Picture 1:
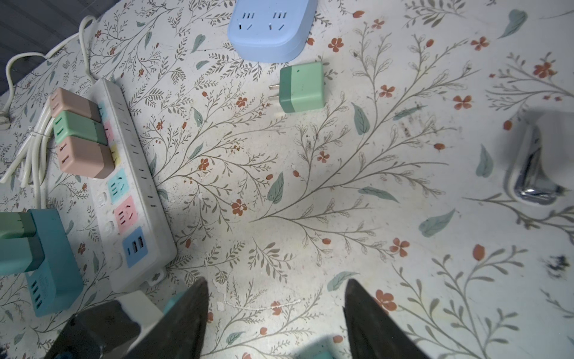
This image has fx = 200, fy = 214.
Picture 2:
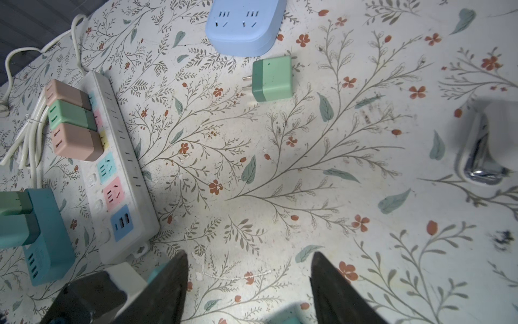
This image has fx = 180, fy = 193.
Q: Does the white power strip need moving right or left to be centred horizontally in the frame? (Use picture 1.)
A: right
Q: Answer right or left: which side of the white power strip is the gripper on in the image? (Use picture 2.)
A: right
